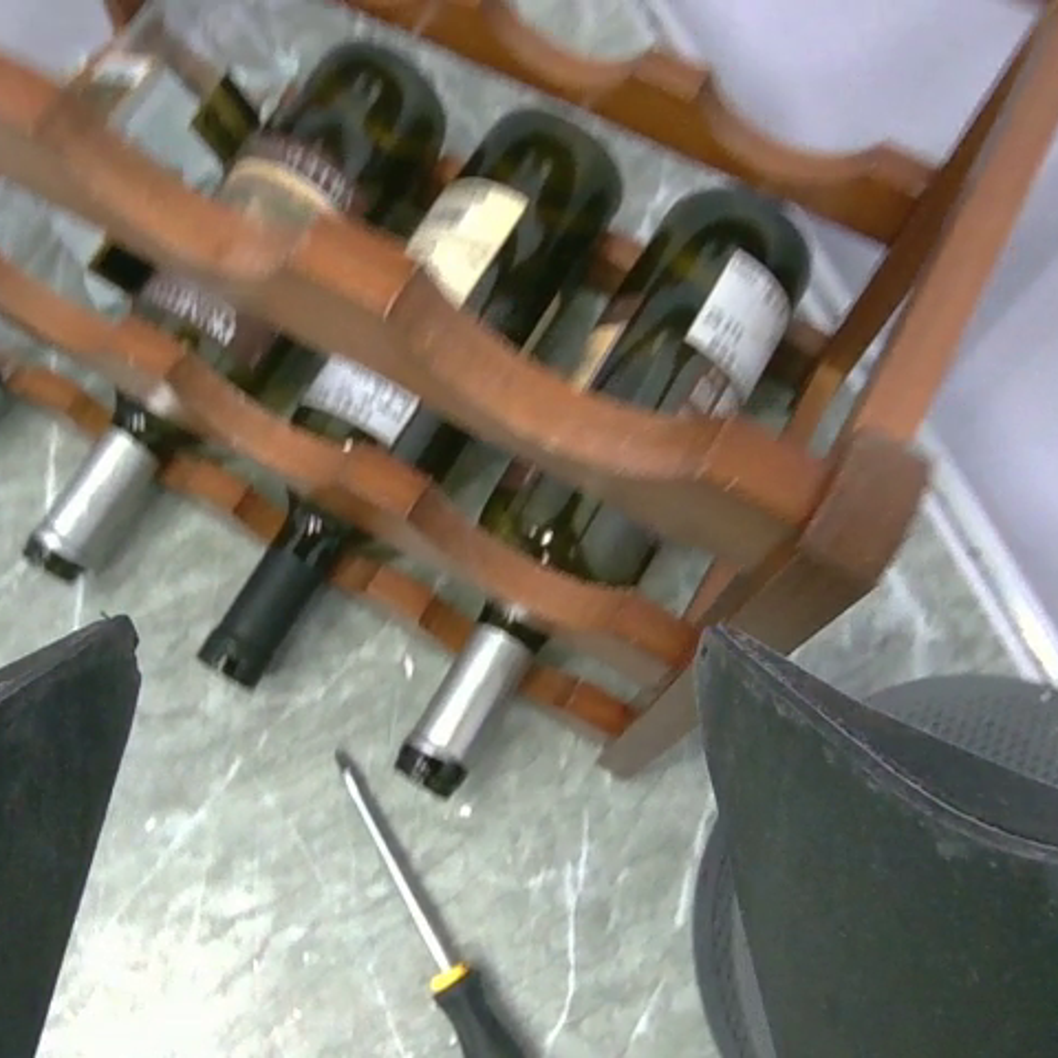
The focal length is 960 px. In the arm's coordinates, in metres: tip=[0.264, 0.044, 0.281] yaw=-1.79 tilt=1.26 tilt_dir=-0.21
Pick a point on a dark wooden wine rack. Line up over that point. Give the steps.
Dark wooden wine rack: at (796, 516)
Spot straight below the gripper: (463, 819)
Offset right in the image ≈ 0.070 m
Offset up in the image ≈ 0.029 m
Image right, in the arm's axes = (cos(yaw), sin(yaw)) = (cos(-1.79), sin(-1.79)) = (-0.217, -0.976)
Image up, in the arm's axes = (-sin(yaw), cos(yaw)) = (0.976, -0.217)
Move = offset right × image right + offset up × image up = 0.070 × (-0.217, -0.976) + 0.029 × (0.976, -0.217) = (0.013, -0.075) m
Goal = tip + move = (0.264, 0.044) + (0.013, -0.075) = (0.277, -0.031) m
Length of the move = √(0.013² + (-0.075)²) = 0.076 m
Lined up to begin with (within 0.02 m)? 0.076 ≥ 0.02, so no
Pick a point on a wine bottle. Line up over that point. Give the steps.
Wine bottle: at (342, 155)
Spot straight below the gripper: (463, 819)
Offset right in the image ≈ -0.051 m
Offset up in the image ≈ 0.286 m
Image right, in the arm's axes = (cos(yaw), sin(yaw)) = (cos(-1.79), sin(-1.79)) = (-0.217, -0.976)
Image up, in the arm's axes = (-sin(yaw), cos(yaw)) = (0.976, -0.217)
Move = offset right × image right + offset up × image up = -0.051 × (-0.217, -0.976) + 0.286 × (0.976, -0.217) = (0.290, -0.012) m
Goal = tip + move = (0.264, 0.044) + (0.290, -0.012) = (0.554, 0.032) m
Length of the move = √(0.290² + (-0.012)²) = 0.290 m
Lined up to begin with (within 0.02 m)? 0.290 ≥ 0.02, so no
